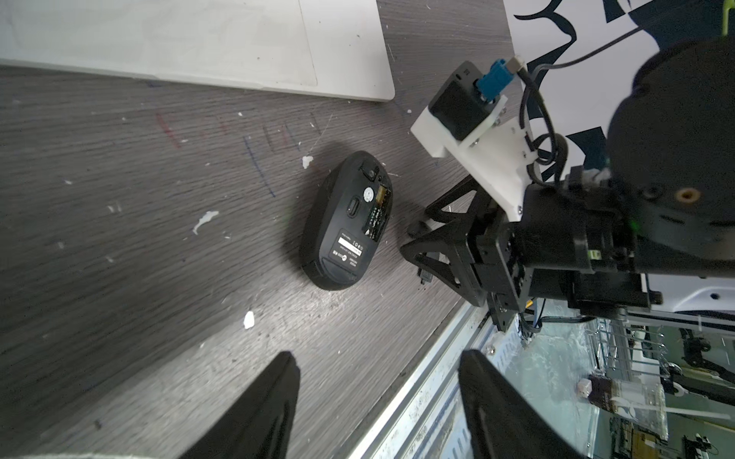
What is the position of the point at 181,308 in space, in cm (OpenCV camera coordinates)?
(-10.1, 4.3, 13.4)

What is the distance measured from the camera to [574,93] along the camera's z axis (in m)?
0.53

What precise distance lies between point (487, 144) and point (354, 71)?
4.99 inches

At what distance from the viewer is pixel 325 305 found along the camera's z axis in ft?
0.62

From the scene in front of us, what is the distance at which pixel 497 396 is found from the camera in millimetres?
70

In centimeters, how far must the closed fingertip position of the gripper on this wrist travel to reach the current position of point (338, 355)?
11.0

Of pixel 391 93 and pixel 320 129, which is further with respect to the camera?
pixel 391 93

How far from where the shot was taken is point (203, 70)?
0.475 feet

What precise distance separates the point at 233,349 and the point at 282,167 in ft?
0.36

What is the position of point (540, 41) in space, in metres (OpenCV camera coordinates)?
(0.347, -0.351, 0.537)

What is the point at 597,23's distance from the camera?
475mm

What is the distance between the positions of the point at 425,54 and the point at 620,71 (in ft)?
1.43

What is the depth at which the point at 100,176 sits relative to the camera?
118 mm

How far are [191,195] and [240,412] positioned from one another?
117 mm

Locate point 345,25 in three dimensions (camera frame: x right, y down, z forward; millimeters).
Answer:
(-24, -154, 216)

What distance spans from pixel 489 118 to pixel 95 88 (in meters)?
0.20

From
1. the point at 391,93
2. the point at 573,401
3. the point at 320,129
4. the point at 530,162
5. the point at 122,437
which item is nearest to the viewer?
the point at 122,437

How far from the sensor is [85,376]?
11.1 cm

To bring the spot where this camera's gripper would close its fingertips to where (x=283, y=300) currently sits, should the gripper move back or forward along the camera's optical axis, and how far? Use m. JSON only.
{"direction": "forward", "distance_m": 0.074}

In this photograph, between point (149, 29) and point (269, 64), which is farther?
point (269, 64)

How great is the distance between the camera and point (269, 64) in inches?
6.69

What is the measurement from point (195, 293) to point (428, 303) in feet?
0.67

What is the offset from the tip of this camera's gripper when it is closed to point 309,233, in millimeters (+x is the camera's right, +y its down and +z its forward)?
(-42, -42, 70)

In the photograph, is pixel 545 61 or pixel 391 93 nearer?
pixel 391 93

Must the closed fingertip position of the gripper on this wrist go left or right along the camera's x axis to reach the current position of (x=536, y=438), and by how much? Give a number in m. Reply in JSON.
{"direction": "right", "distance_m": 0.036}

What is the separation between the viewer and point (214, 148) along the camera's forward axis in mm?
150

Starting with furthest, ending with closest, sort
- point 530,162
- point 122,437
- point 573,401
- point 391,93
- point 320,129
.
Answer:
1. point 573,401
2. point 391,93
3. point 320,129
4. point 530,162
5. point 122,437
